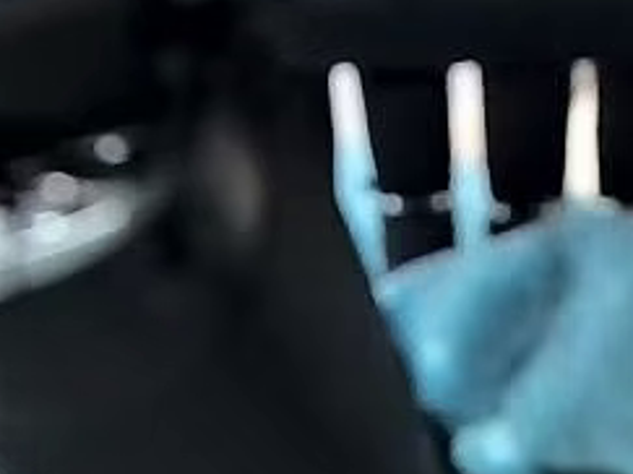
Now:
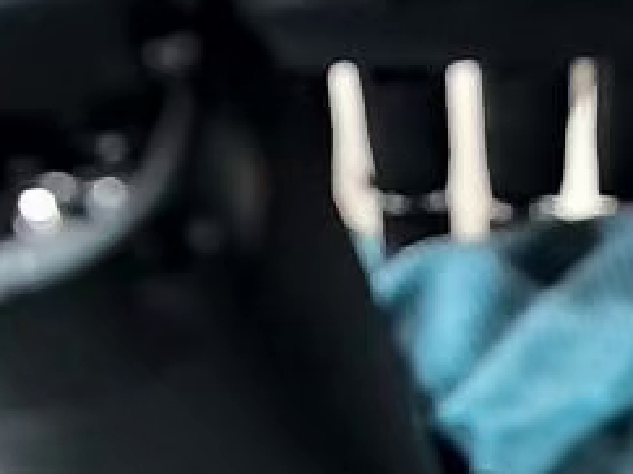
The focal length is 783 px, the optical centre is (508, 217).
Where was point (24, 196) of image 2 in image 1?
moved
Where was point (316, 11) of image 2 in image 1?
on the gripper
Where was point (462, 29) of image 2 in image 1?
on the gripper
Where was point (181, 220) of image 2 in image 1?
on the gripper
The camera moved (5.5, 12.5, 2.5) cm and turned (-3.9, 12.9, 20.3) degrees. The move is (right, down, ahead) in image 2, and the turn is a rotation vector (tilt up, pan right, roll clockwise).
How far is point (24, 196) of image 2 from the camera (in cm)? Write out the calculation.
In image 1: it moved, so can't triangulate
Depth ≈ 6.0 cm
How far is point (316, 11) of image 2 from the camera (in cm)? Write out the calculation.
In image 1: it moves with the camera, so can't triangulate
Depth ≈ 6.2 cm
